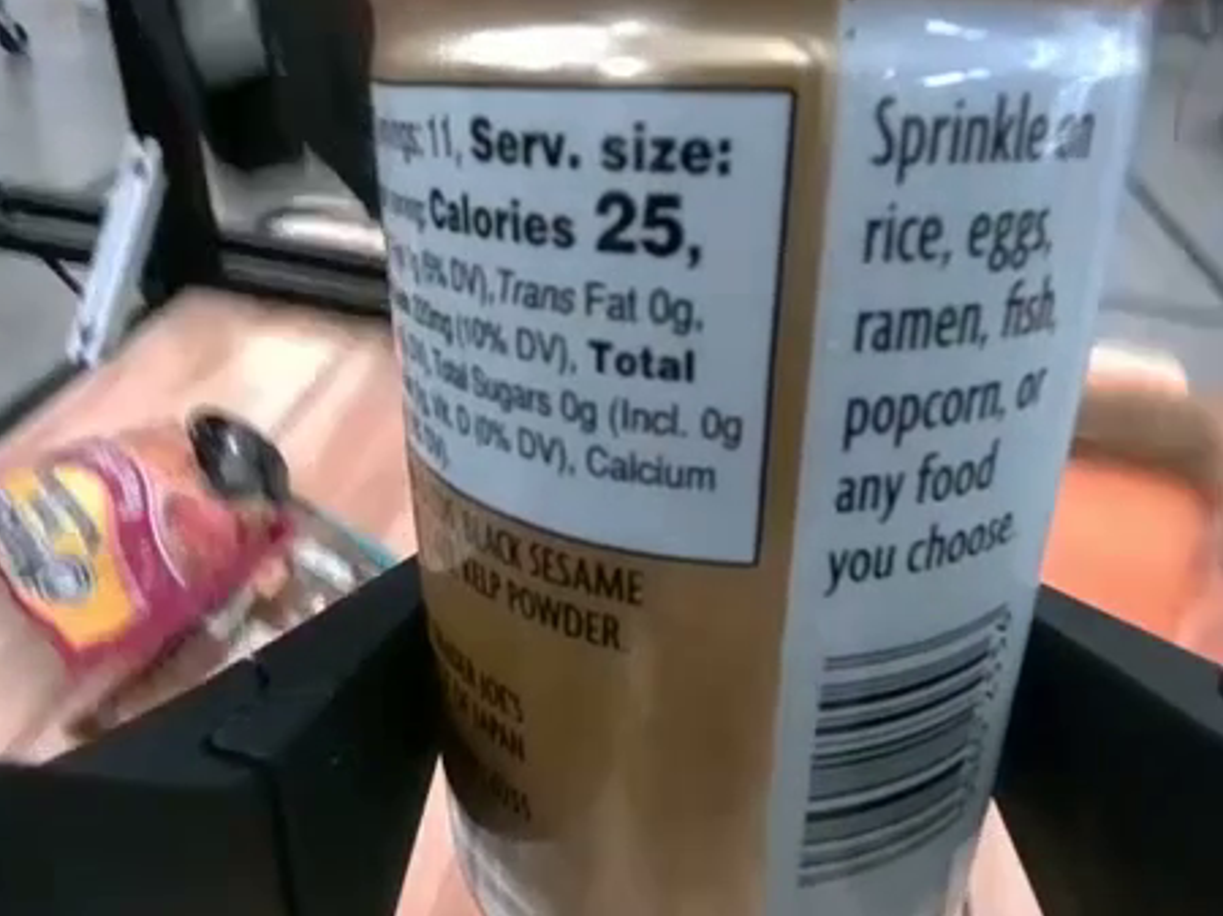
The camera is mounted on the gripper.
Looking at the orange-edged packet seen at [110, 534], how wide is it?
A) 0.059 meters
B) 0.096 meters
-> B
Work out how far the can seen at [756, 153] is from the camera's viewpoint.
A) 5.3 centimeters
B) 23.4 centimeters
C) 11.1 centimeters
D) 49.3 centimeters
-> A
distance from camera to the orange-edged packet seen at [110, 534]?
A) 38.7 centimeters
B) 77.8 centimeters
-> A
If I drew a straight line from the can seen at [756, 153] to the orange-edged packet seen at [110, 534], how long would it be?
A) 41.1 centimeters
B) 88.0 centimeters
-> A
